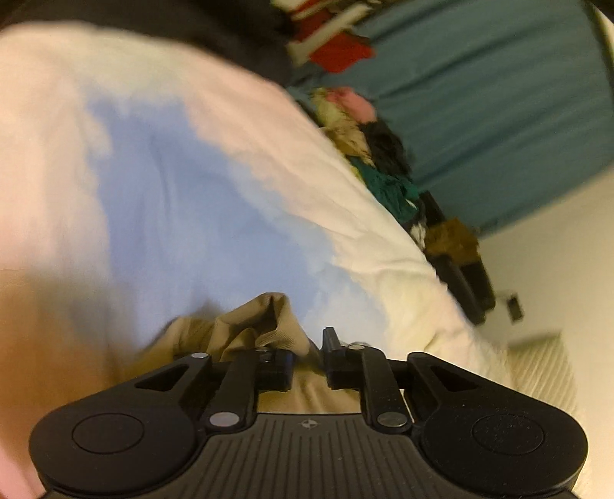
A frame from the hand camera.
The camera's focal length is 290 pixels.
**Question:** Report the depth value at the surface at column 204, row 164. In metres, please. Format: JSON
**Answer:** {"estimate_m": 0.243}

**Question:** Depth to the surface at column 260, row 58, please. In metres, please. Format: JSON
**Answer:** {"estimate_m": 0.353}

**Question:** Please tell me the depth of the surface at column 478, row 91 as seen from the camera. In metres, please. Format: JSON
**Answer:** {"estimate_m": 1.116}

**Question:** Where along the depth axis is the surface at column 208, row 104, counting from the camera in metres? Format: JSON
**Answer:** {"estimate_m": 0.266}

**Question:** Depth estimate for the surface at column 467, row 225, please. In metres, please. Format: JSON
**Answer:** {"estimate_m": 1.839}

